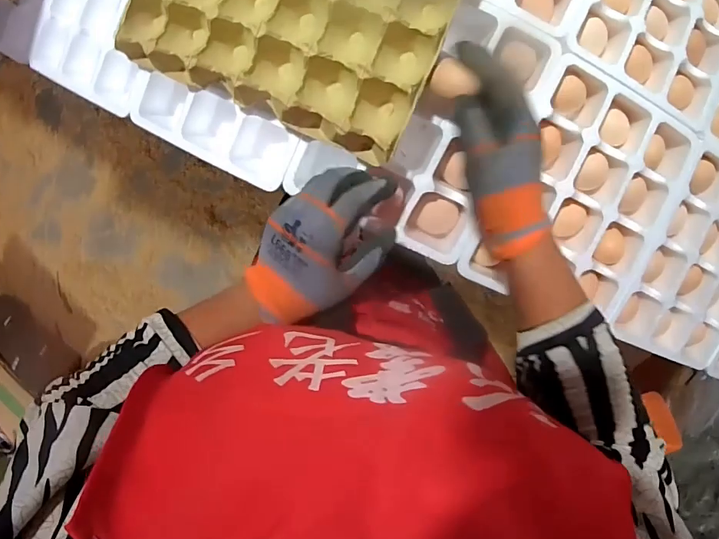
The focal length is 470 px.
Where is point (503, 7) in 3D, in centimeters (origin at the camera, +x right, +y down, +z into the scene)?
(12.6, -23.5, 36.2)

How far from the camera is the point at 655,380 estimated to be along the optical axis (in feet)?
5.105

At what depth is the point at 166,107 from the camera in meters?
0.482

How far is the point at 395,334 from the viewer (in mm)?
416

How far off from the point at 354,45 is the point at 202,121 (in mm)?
205

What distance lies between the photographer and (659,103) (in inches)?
14.83

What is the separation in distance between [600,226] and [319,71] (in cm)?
31.3

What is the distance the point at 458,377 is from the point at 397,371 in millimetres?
37

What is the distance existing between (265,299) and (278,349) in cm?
9.1

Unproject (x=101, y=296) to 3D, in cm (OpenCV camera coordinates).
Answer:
(-89.3, 12.3, 145.4)

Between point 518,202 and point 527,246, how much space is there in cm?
3.4

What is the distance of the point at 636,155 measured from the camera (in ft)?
1.326

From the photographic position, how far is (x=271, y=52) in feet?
1.285

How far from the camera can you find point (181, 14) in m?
0.383

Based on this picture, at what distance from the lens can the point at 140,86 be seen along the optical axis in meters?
0.420

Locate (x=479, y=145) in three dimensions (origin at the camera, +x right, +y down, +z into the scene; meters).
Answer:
(0.086, -0.088, 0.321)

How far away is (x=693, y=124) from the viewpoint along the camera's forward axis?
0.380m

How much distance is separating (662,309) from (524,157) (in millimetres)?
297
